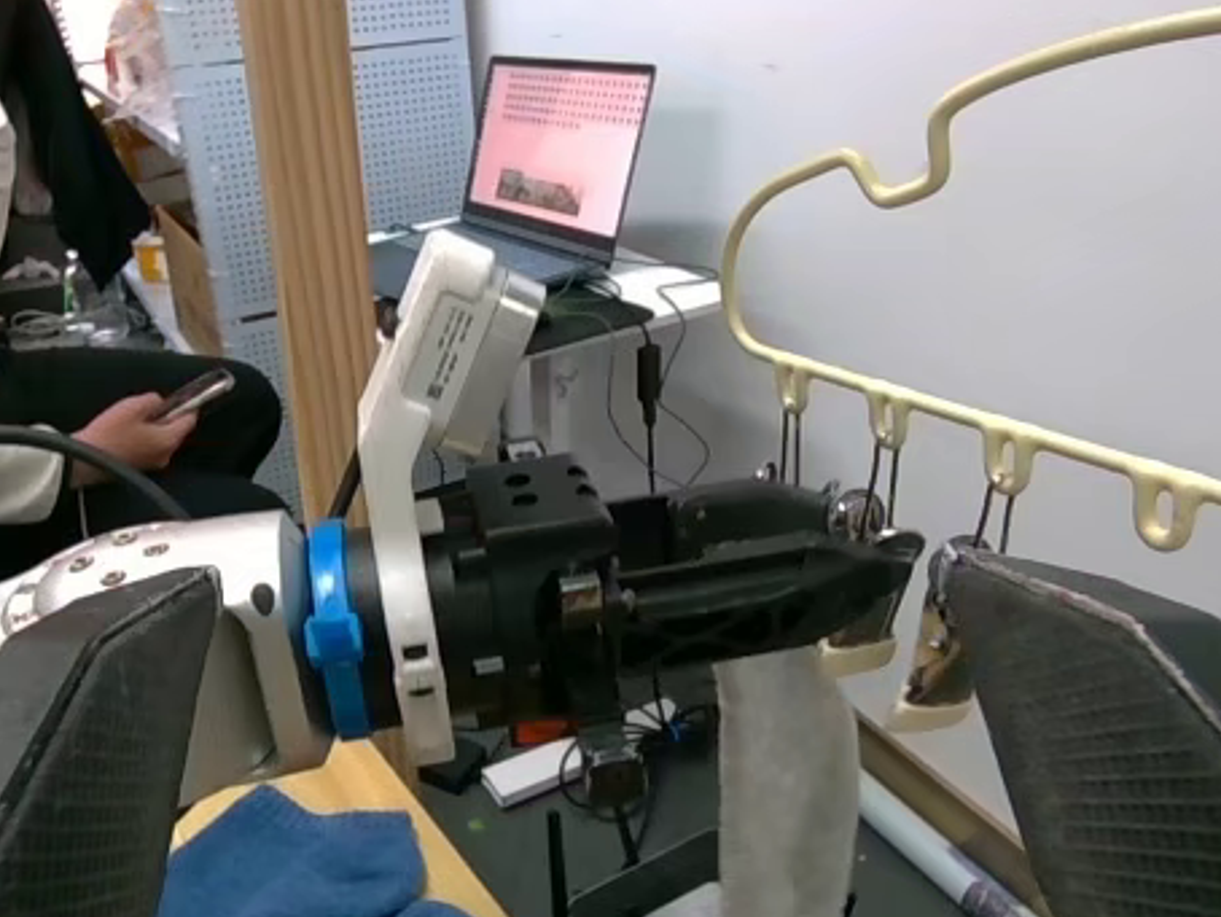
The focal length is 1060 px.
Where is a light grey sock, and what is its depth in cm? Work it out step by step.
Position in the image: (789, 727)
Edges: (723, 833), (854, 830)
Size in pixels = √((854 - 723)² + (833 - 830)²) = 131 px
Real size ≈ 3.6 cm
Depth = focal length · real size / size in pixels = 1060 · 3.6 / 131 = 29.1 cm
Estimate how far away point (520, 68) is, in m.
1.42
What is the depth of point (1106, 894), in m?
0.08
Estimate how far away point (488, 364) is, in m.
0.23
